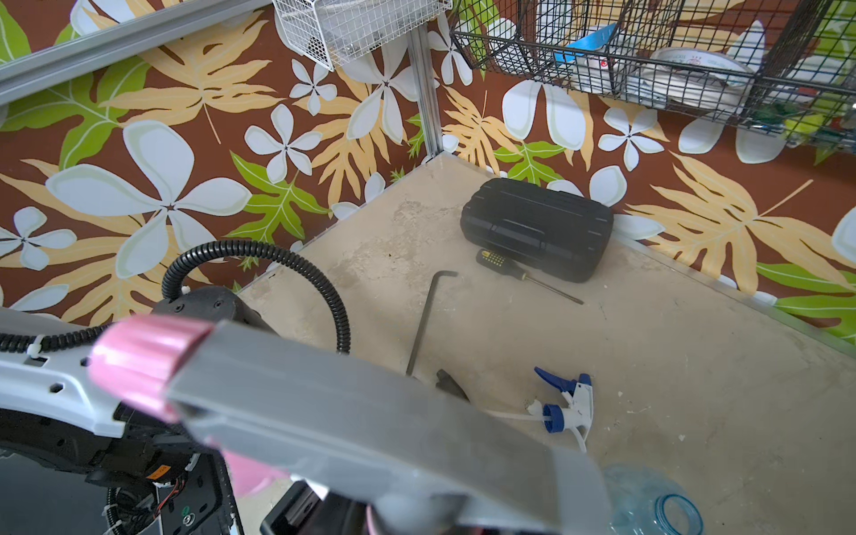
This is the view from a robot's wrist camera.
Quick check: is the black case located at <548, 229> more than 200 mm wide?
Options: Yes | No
No

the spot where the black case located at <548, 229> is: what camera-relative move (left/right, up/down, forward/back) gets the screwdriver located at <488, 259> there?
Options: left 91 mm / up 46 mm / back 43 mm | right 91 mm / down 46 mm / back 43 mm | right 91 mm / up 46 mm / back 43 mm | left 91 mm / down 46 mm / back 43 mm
right 91 mm / up 46 mm / back 43 mm

